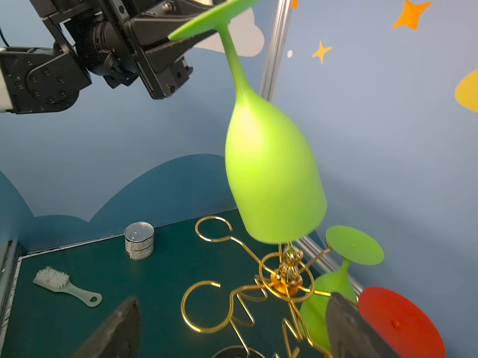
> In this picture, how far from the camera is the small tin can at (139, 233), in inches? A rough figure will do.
26
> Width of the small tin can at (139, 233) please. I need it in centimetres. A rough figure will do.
7
